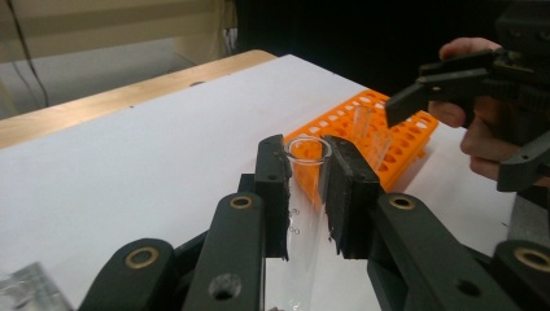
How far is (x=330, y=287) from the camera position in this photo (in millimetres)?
253

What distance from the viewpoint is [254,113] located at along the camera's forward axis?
45.7 cm

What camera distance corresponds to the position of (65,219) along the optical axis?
0.270 m

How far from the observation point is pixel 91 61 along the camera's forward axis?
190.2cm

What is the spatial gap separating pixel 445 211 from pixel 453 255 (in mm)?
337

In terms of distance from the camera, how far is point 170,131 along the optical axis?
1.298 ft

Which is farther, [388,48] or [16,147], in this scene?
[388,48]

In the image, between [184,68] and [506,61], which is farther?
[184,68]

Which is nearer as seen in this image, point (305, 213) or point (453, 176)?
point (305, 213)

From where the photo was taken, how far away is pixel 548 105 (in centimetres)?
18.3

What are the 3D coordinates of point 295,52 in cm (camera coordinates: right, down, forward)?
(10.2, -51.9, 141.3)

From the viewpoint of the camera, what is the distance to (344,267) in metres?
0.269

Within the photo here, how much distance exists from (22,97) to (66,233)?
145.3 centimetres

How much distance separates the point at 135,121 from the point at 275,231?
38.5 cm

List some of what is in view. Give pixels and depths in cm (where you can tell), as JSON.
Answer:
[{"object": "white table sheet", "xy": [148, 161], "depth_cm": 34.6}, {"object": "clear glass test tube", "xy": [305, 214]}]

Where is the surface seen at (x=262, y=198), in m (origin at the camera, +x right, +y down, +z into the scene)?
(-0.004, 0.013, 0.082)

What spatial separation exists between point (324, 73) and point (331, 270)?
0.451 metres

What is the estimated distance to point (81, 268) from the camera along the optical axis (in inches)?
9.33
